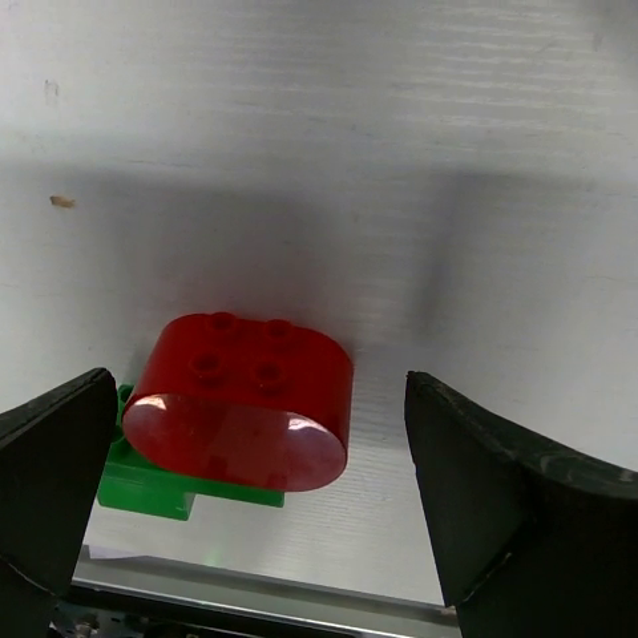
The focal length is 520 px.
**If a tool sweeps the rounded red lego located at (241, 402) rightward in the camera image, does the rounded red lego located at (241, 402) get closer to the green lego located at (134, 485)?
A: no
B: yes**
A

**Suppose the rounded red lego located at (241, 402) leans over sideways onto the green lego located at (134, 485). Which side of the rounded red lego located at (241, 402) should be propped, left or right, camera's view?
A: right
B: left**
B

